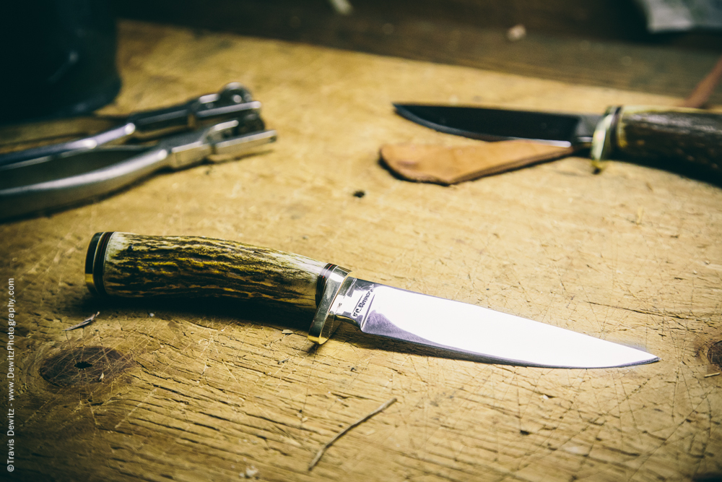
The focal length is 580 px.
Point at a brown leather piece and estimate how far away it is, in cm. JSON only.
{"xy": [466, 159], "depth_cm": 28.8}
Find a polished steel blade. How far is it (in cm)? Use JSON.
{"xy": [473, 329], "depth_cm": 20.7}
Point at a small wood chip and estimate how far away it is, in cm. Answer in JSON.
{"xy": [346, 430], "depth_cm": 19.1}
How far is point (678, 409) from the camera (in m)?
0.192
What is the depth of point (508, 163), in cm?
28.6
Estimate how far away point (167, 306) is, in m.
0.230
